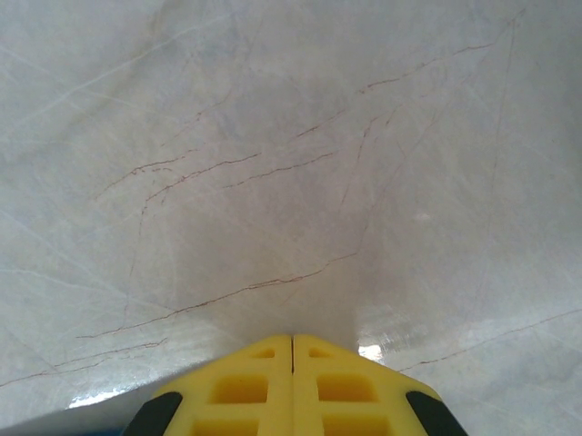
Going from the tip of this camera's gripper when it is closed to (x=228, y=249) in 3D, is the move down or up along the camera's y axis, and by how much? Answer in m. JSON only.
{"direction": "up", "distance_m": 0.028}

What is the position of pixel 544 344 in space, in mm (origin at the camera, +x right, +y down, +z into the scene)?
(69, 34, 95)

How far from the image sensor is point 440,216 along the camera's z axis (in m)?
0.086

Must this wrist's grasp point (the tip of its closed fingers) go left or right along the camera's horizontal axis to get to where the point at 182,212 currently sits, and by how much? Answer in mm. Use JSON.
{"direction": "left", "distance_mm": 26}

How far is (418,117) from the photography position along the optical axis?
8.0cm

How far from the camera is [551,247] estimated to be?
0.088 meters

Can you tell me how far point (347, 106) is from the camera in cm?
7.9

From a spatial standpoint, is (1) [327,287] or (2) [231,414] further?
(1) [327,287]

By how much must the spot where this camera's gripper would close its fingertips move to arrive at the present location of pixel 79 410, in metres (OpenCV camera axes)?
(-0.058, 0.017, 0.004)

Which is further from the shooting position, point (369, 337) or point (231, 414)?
point (369, 337)

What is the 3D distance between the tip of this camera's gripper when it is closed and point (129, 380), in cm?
4.4

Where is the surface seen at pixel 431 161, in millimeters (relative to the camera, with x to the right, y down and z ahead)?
(33, -13, 82)

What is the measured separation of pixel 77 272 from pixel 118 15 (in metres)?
0.060

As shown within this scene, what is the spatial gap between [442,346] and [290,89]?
0.076 meters

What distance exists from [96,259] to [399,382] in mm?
73

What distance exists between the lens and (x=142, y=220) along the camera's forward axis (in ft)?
0.277

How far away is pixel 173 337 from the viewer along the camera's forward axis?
3.63 inches

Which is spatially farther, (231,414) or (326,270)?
(326,270)

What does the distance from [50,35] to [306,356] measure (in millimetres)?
87

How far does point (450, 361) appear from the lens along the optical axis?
0.096 m

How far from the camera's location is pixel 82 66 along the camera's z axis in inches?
2.98

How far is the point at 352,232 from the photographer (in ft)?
0.283

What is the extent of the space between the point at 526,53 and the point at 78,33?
0.314ft

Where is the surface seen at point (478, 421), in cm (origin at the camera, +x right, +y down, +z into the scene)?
(5.5, 5.8, 10.1)

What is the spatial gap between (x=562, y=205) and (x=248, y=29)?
0.276 feet
